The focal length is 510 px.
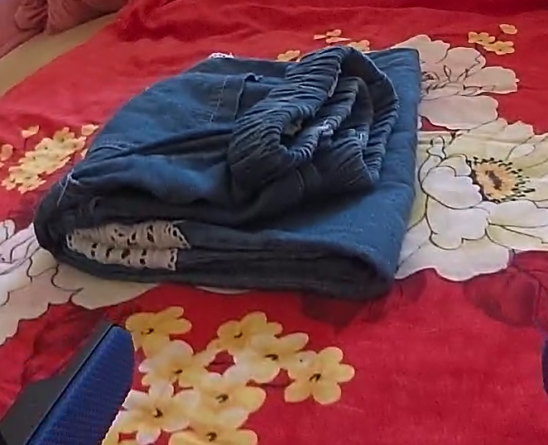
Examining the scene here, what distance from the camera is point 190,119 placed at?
283 millimetres

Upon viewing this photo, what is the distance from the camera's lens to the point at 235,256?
215mm

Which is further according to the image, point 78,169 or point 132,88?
point 132,88

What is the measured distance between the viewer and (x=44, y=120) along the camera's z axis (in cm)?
43.3

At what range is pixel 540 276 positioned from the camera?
18.2 cm

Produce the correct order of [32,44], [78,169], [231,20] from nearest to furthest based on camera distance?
[78,169] → [231,20] → [32,44]

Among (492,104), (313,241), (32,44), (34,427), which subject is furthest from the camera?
(32,44)

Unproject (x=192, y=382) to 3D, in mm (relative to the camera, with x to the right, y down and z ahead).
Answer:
(-30, 58, 177)

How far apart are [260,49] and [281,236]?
33.4 cm

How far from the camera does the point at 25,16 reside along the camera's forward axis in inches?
34.04

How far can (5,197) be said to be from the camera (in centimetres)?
34.8

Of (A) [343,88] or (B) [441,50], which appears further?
(B) [441,50]

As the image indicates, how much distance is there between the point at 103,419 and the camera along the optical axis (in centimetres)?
10.0

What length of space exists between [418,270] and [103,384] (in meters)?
0.141

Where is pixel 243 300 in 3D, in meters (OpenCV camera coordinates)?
(-0.013, 0.033, 0.215)

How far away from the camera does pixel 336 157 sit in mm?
229

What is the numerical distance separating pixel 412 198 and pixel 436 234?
26 mm

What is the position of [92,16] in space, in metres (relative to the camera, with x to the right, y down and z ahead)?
(-0.341, -0.365, 0.833)

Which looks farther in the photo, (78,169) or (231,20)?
(231,20)

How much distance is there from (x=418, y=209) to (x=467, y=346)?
87 millimetres

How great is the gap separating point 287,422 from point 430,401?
46mm

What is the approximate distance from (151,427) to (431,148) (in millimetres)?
215

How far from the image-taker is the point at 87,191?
8.94 inches
